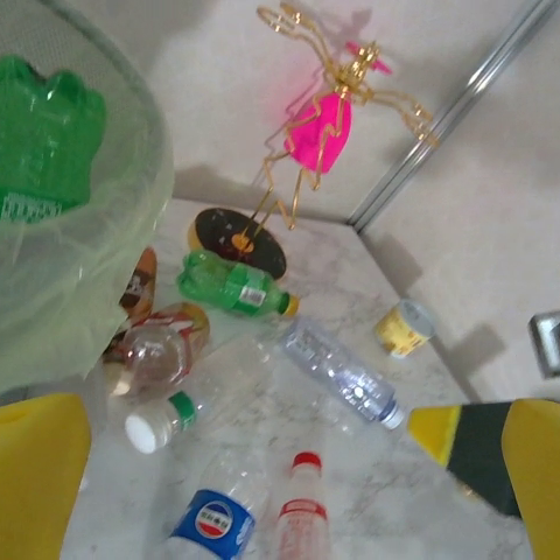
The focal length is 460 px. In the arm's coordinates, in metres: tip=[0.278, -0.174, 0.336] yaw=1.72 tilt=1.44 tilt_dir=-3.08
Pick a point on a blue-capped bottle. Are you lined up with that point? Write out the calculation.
Blue-capped bottle: at (221, 516)
Spot straight below the gripper: below the picture
Error right in the picture ≈ 0.096 m
Error up in the picture ≈ 0.103 m
Picture right, in the arm's axes = (cos(yaw), sin(yaw)) = (cos(1.72), sin(1.72)) = (-0.149, 0.989)
Picture up, in the arm's axes = (-sin(yaw), cos(yaw)) = (-0.989, -0.149)
Move = error right × picture right + error up × picture up = 0.096 × (-0.149, 0.989) + 0.103 × (-0.989, -0.149) = (-0.116, 0.080) m
Target = tip + move = (0.278, -0.174) + (-0.116, 0.080) = (0.162, -0.094) m
Length of the move = √((-0.116)² + 0.080²) = 0.141 m
Lined up (within 0.02 m)? 0.141 ≥ 0.02, so no
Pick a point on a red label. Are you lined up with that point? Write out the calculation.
Red label: at (309, 506)
Spot straight below the gripper: below the picture
Error right in the picture ≈ 0.187 m
Error up in the picture ≈ 0.138 m
Picture right, in the arm's axes = (cos(yaw), sin(yaw)) = (cos(1.72), sin(1.72)) = (-0.149, 0.989)
Picture up, in the arm's axes = (-sin(yaw), cos(yaw)) = (-0.989, -0.149)
Move = error right × picture right + error up × picture up = 0.187 × (-0.149, 0.989) + 0.138 × (-0.989, -0.149) = (-0.164, 0.164) m
Target = tip + move = (0.278, -0.174) + (-0.164, 0.164) = (0.114, -0.010) m
Length of the move = √((-0.164)² + 0.164²) = 0.232 m
Lined up (within 0.02 m)? 0.232 ≥ 0.02, so no
